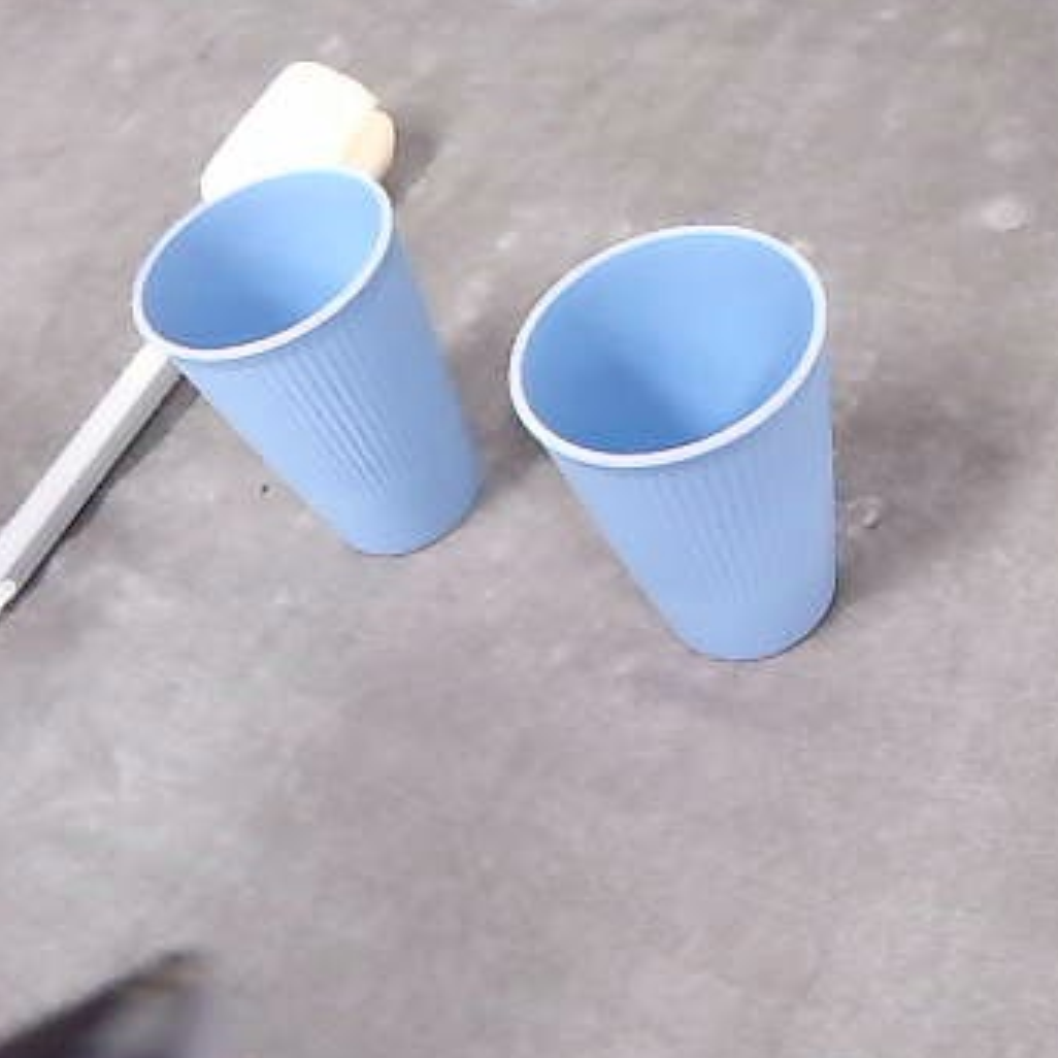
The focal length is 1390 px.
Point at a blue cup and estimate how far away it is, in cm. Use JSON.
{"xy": [669, 372], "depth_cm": 40.4}
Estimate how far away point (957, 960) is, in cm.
36.1
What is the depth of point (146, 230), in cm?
63.0
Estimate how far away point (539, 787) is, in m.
0.422
